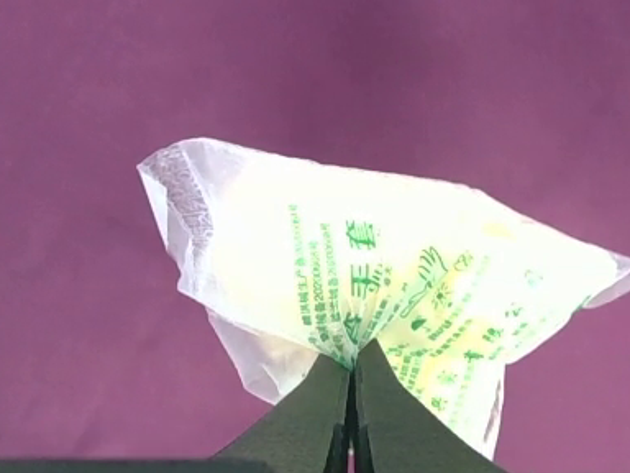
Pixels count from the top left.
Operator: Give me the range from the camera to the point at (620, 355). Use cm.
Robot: 38.0 centimeters
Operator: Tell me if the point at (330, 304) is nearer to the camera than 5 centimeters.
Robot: No
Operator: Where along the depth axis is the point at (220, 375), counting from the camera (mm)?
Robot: 377 millimeters
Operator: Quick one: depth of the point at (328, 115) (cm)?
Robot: 36.5 centimeters
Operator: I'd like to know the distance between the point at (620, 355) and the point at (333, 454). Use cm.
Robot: 35.7 centimeters
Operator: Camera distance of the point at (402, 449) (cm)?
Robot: 7.9 centimeters
